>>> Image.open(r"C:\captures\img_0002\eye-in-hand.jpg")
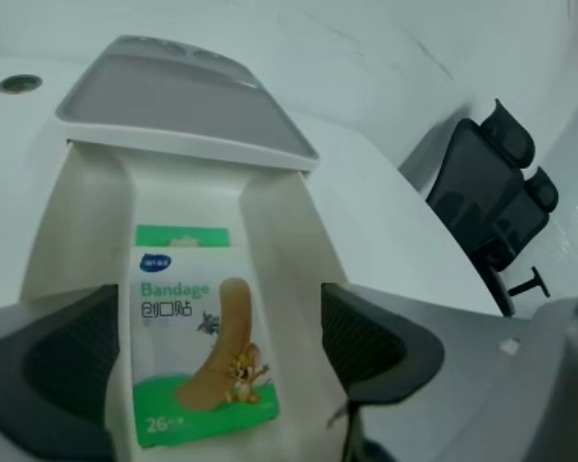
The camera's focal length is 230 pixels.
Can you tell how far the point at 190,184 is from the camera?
Roughly 19.2 cm.
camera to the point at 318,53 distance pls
Roughly 42.2 cm.
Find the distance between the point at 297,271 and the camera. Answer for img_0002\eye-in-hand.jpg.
Roughly 17.6 cm.
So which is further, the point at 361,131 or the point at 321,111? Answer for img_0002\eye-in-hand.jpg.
The point at 361,131.
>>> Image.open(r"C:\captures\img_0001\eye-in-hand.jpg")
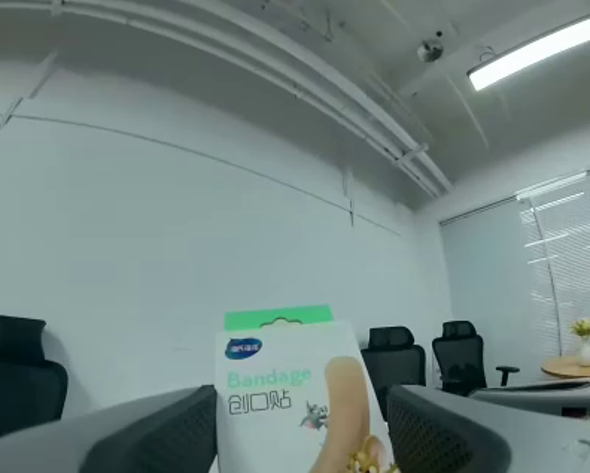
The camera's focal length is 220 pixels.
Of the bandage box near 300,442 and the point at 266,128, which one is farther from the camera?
The point at 266,128.
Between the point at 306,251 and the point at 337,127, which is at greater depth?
The point at 337,127.
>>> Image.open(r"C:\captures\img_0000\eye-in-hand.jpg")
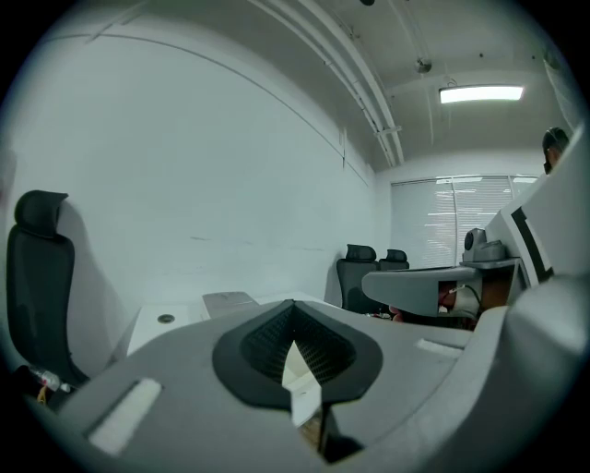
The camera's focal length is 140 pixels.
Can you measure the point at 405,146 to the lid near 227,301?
Roughly 353.5 cm.
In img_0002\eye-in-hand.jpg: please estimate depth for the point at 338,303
Roughly 8.0 cm.
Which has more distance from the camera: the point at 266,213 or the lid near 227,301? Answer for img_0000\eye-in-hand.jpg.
The point at 266,213.
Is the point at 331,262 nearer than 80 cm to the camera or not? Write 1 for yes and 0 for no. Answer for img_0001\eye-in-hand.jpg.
0
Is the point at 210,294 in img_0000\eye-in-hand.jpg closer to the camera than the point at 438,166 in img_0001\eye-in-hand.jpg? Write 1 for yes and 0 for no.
1
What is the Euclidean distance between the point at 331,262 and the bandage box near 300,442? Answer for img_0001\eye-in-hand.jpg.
Roughly 160.8 cm.
